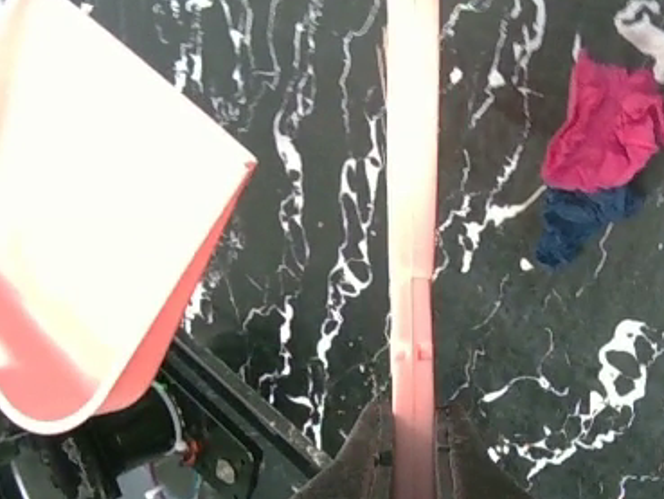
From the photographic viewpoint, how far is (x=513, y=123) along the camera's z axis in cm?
30.6

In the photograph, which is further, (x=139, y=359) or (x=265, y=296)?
(x=265, y=296)

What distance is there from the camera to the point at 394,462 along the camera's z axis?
4.11 inches

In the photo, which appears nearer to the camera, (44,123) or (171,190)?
(171,190)

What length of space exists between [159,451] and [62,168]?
0.311 metres

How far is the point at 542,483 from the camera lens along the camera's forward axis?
13.26 inches

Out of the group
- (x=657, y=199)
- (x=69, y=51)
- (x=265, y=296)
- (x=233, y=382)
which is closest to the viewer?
(x=657, y=199)

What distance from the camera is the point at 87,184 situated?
0.282 meters

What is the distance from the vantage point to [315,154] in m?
0.396

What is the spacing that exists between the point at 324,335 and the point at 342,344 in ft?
0.050

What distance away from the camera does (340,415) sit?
43.4 centimetres

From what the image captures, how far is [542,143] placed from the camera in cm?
29.8

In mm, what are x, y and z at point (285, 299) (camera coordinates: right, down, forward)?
(-28, 32, 445)

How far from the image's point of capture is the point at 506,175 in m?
0.314

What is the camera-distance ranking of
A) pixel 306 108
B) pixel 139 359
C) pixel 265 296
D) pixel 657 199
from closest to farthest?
pixel 139 359, pixel 657 199, pixel 306 108, pixel 265 296

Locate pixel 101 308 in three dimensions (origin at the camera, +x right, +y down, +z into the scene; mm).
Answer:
(-86, 23, 277)

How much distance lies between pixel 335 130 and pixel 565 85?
0.438 ft

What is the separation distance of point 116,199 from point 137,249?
0.88 inches

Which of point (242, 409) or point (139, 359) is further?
point (242, 409)

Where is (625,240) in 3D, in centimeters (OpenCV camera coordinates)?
(12.1, -0.4, 28.0)

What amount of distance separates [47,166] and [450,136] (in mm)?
171

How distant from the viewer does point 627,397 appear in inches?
11.58

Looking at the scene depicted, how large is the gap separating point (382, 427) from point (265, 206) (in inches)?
12.71
